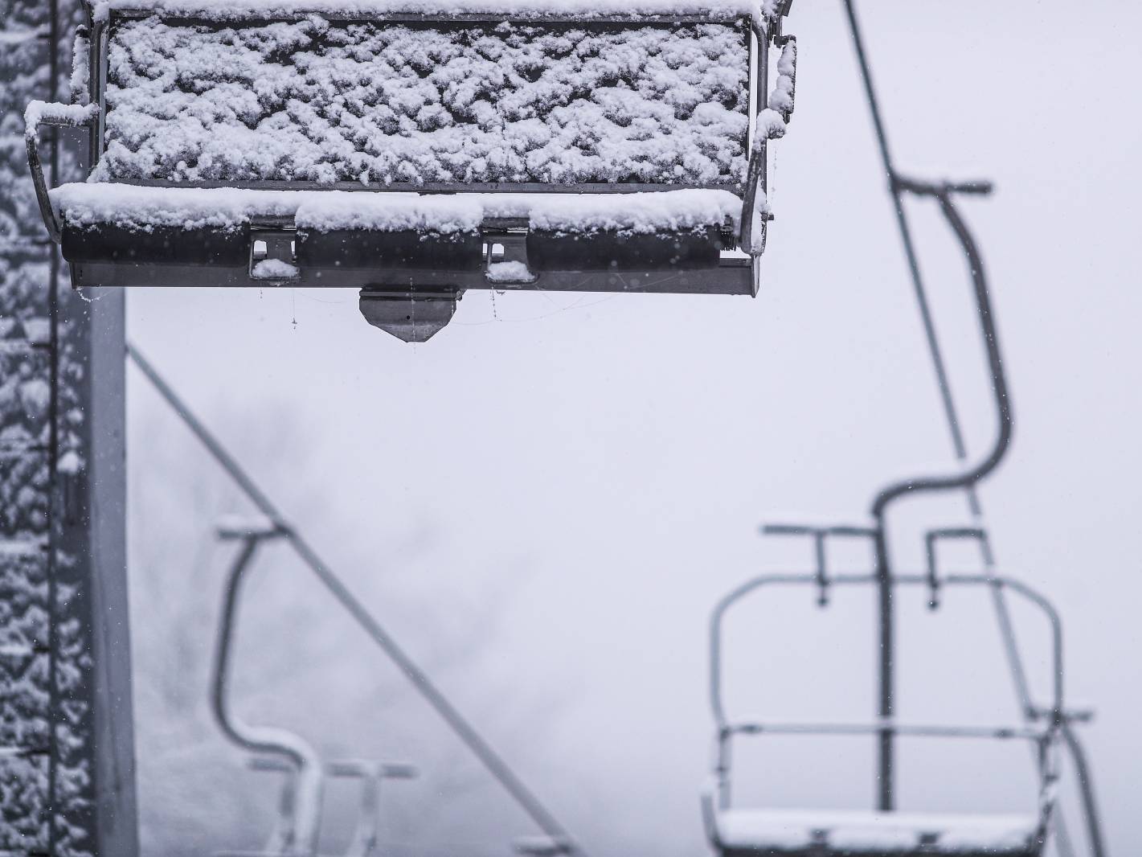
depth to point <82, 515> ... 14.3 ft.
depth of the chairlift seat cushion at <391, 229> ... 10.4 ft.
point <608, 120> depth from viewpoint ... 10.6 ft.
